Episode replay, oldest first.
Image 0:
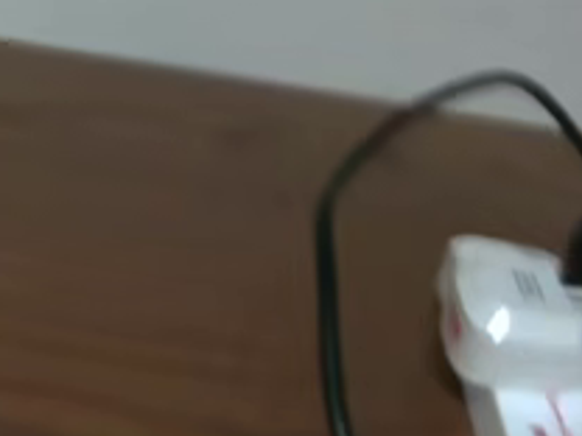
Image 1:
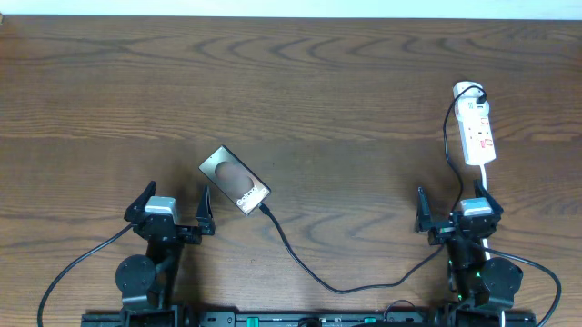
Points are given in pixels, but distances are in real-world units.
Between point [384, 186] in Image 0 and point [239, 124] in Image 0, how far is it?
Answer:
About 98 millimeters
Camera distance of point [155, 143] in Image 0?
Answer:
About 519 millimeters
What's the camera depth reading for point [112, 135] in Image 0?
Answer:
About 520 millimeters
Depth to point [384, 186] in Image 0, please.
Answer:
About 525 millimeters
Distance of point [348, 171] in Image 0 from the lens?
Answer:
About 528 millimeters
